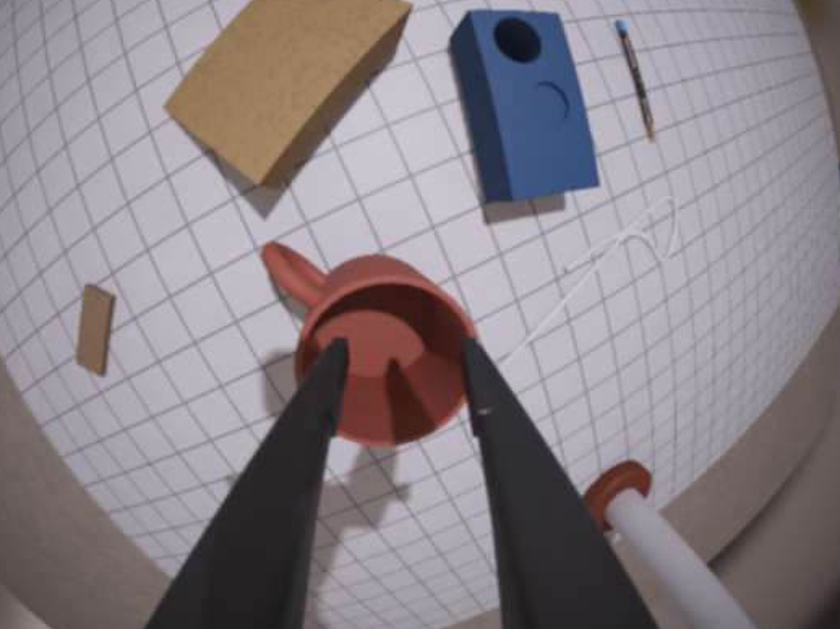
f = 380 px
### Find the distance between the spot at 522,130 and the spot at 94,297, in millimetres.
293

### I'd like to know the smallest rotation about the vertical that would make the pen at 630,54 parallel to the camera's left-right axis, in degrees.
77

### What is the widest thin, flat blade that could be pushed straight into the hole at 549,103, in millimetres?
27

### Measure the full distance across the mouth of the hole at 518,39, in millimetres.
31

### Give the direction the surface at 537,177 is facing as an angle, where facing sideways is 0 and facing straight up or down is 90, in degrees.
90

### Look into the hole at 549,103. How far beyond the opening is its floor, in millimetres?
3

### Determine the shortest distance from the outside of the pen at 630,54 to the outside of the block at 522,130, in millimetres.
91

